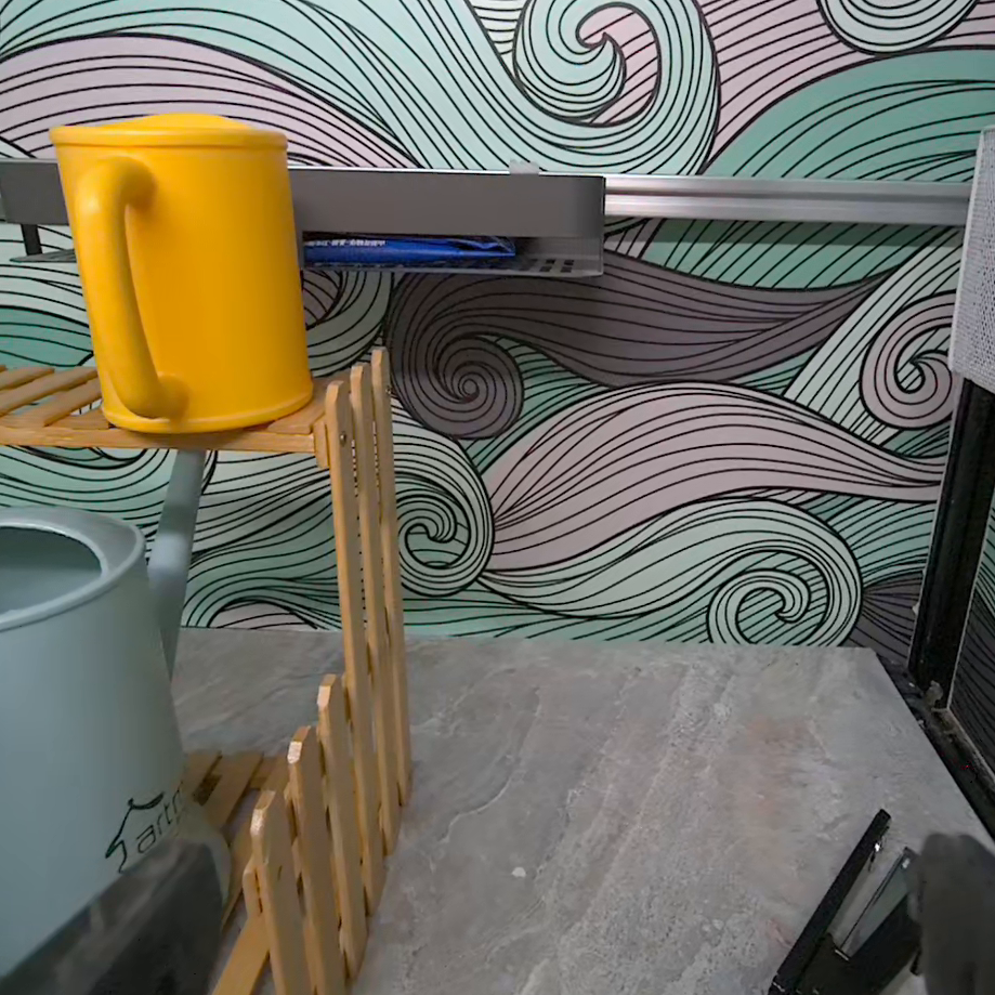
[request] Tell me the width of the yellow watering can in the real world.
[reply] 0.09 m
